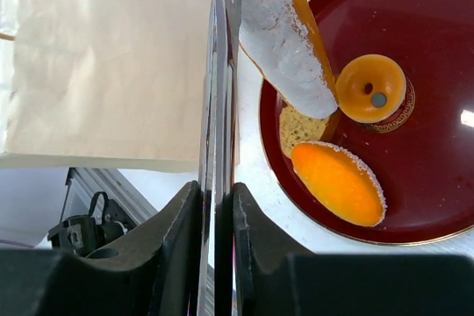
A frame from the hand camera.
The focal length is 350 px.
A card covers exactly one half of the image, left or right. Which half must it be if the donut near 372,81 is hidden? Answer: right
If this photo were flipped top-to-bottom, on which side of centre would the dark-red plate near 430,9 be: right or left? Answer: right
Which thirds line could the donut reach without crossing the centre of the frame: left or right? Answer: right
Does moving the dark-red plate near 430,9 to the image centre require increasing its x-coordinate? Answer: no
